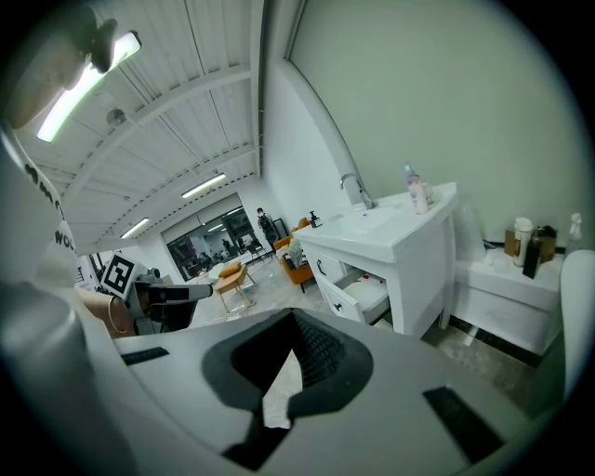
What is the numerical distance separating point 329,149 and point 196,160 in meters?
2.949

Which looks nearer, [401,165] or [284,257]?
[401,165]

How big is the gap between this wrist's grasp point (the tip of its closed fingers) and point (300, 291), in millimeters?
1790

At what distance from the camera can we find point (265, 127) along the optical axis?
2.123 metres

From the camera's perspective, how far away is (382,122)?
2.135 ft

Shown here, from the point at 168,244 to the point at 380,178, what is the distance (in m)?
5.705

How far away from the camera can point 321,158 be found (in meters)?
1.176

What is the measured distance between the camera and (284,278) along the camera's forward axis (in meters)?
2.411

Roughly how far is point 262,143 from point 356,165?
8.661 ft

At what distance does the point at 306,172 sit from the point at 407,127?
1.180m

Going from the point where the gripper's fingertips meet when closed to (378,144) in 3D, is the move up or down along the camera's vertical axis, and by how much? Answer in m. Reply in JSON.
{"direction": "up", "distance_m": 0.696}

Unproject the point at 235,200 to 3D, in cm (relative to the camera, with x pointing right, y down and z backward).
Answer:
(-189.6, -121.9, -416.4)

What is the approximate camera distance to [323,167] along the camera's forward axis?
1.214m

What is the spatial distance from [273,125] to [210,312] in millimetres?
3302

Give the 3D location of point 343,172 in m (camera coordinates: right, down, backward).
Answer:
(0.392, -0.547, -1.063)

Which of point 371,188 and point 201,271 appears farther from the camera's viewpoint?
point 201,271

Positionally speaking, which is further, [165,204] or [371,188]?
[165,204]

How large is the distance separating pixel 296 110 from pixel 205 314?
331.4cm

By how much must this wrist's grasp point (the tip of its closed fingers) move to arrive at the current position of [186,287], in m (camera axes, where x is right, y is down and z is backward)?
(-0.166, 0.024, -0.077)

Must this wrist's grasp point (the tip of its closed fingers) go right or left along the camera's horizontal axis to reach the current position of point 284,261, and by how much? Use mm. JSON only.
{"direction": "left", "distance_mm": 119}

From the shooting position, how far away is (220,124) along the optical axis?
6.015 ft

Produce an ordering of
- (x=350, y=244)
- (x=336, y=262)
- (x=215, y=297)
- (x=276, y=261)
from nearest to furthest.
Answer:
(x=350, y=244) < (x=336, y=262) < (x=215, y=297) < (x=276, y=261)

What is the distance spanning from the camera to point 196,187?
2.822 metres

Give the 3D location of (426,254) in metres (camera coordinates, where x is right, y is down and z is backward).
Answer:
(0.395, 0.046, -0.336)

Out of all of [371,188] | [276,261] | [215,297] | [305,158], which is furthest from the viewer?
[276,261]

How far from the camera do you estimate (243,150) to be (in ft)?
9.362

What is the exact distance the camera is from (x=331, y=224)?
102.2 centimetres
